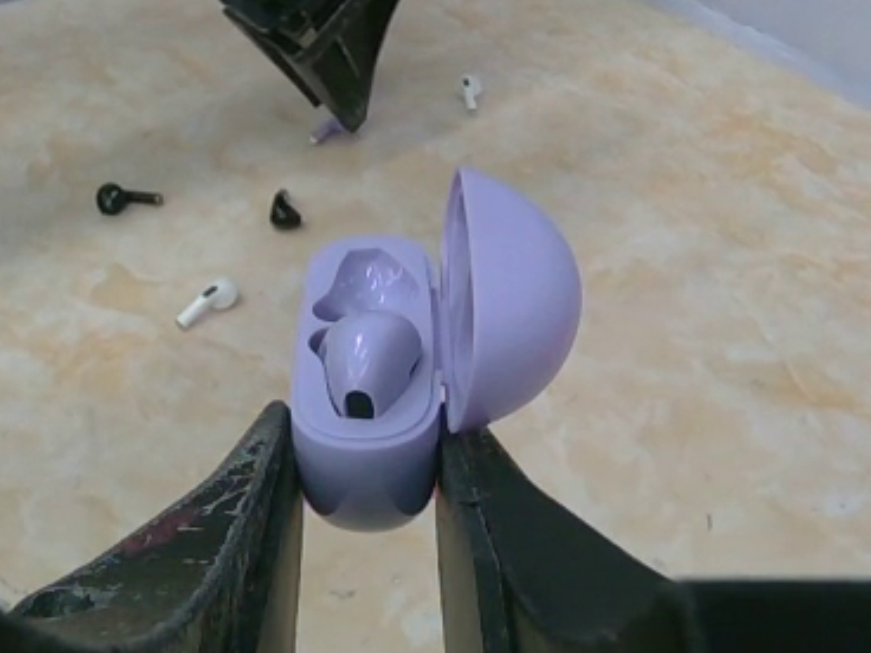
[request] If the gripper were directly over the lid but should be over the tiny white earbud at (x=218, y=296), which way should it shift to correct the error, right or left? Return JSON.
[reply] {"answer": "left"}
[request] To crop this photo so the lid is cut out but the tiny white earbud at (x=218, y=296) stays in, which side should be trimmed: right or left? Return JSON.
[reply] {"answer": "right"}
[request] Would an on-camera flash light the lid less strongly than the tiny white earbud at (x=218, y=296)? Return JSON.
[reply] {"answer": "no"}
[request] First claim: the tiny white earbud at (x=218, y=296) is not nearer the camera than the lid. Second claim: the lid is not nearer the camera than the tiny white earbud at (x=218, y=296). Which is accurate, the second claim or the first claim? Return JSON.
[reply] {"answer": "the first claim"}
